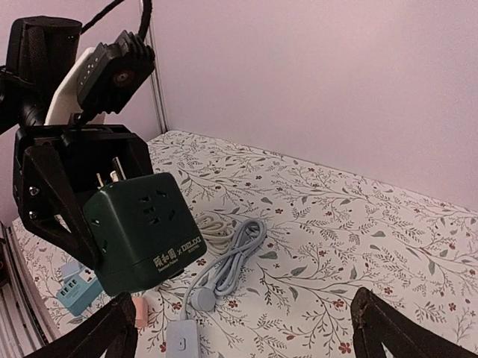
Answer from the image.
Input: If a second camera were placed far out along the first camera's view direction, facing back at it, which object would it see as closer, the dark green cube-shaped socket block at 146,234 or the white plug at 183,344?
Output: the white plug
Input: Holding the gripper still, which way must the dark green cube-shaped socket block at 146,234 be shifted, left or right as the camera sees it, to end up at the gripper?
Output: right
Input: If the gripper's shell got scuffed by the white plug, which side, right or left in the camera's view, would the scuff most likely be on?
Output: left
